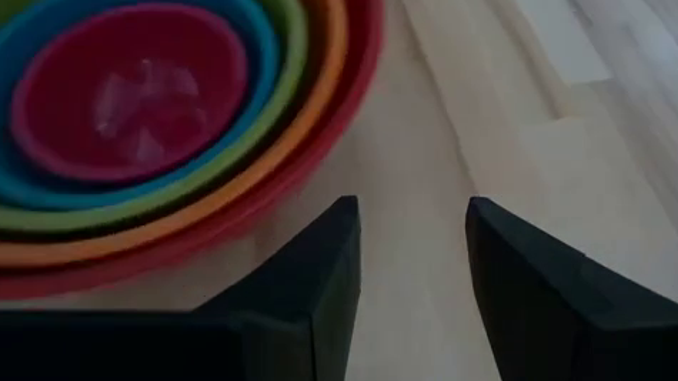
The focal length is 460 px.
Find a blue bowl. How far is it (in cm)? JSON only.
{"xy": [2, 171], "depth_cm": 20.9}
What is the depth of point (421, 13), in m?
0.379
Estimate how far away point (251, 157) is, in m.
0.203
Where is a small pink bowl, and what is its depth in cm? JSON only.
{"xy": [129, 93], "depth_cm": 28.0}
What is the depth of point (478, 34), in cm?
36.8
